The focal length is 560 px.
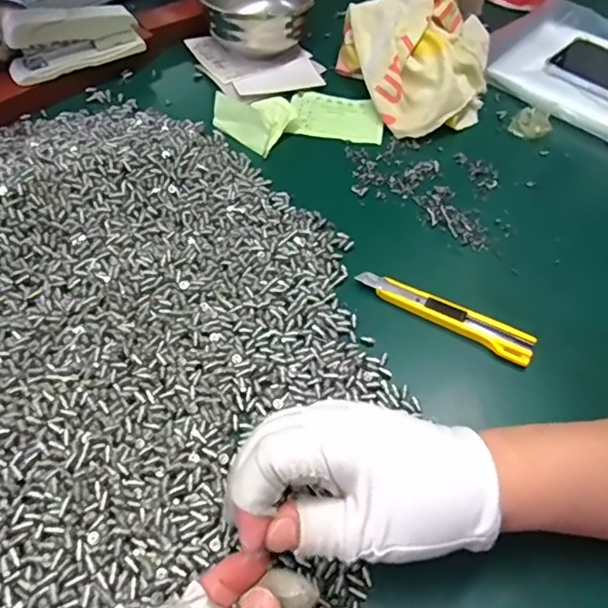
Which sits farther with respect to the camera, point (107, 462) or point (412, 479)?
point (107, 462)

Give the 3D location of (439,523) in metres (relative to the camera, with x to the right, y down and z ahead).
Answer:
(0.058, 0.093, 0.243)

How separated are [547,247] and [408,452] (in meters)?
0.276

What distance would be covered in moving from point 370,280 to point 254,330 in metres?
0.093

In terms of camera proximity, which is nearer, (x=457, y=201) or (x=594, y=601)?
(x=594, y=601)

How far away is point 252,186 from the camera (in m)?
0.464

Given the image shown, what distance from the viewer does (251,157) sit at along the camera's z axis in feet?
1.618

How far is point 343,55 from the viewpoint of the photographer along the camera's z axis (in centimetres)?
56.4

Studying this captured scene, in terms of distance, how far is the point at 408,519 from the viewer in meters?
0.241

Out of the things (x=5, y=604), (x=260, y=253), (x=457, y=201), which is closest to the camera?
(x=5, y=604)

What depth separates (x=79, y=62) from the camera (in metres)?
0.520

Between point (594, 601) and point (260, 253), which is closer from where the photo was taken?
point (594, 601)

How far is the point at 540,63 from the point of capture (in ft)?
1.828

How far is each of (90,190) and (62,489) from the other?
0.225m

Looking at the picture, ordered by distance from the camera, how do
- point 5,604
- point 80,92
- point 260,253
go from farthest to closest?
point 80,92 > point 260,253 > point 5,604

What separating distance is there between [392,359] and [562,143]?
0.297 meters

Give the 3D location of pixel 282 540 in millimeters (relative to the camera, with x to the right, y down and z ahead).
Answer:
(-9, 99, 239)

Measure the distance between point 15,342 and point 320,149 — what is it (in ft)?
0.975

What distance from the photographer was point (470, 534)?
0.248 metres

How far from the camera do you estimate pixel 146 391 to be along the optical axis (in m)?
0.353

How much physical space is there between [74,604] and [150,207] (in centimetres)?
27.6

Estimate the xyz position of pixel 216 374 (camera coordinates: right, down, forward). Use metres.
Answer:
(-0.056, 0.045, 0.362)

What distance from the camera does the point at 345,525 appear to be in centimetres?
24.0
